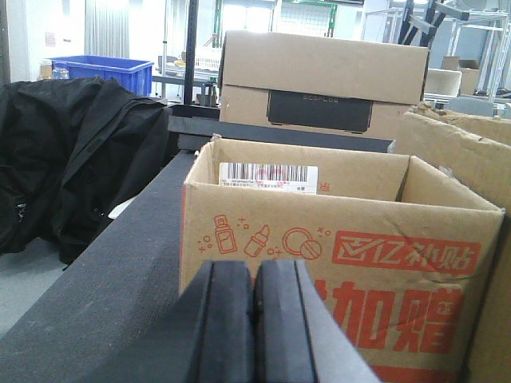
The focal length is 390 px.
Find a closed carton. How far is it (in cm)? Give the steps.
Position in the image: (319, 80)
Endpoints: (221, 74), (421, 95)
Size in pixels = √((421 − 221)² + (95 − 74)²) = 201 px
Real size ≈ 45.9 cm
Distance = focal length × real size ÷ size in pixels = 390 × 45.9 ÷ 201 = 89.1 cm
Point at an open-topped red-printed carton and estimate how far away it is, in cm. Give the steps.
Position in the image: (343, 264)
Endpoints: (182, 203), (482, 294)
Size in pixels = √((482 − 182)² + (294 − 203)²) = 313 px
Real size ≈ 19.7 cm
Distance = focal length × real size ÷ size in pixels = 390 × 19.7 ÷ 313 = 24.5 cm
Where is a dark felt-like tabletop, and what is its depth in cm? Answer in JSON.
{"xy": [120, 272], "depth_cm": 42.1}
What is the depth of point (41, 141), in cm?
107.7
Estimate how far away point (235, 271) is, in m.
0.093
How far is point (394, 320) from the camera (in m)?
0.254
